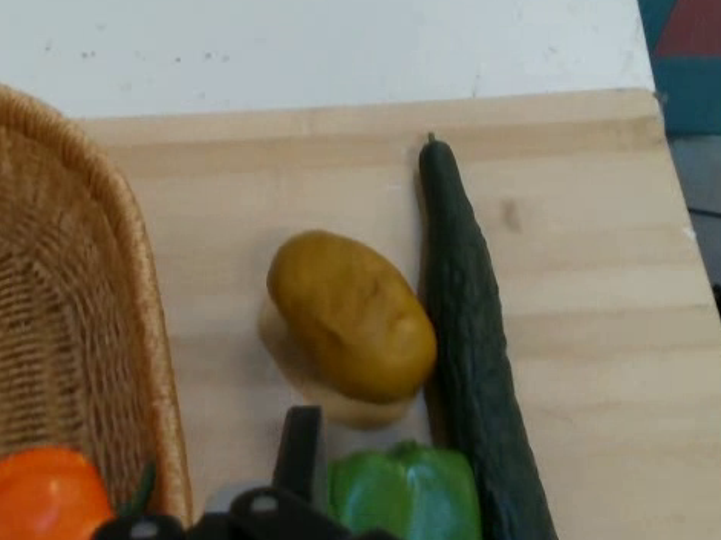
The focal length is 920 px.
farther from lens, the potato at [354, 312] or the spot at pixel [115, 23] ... spot at pixel [115, 23]
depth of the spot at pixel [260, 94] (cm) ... 54.6
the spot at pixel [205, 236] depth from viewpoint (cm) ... 48.1
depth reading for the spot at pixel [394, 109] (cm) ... 53.1
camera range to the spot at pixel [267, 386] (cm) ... 43.7
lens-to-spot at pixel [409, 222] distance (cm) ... 48.9
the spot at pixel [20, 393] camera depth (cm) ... 42.8
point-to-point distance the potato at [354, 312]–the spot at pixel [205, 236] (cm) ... 12.5
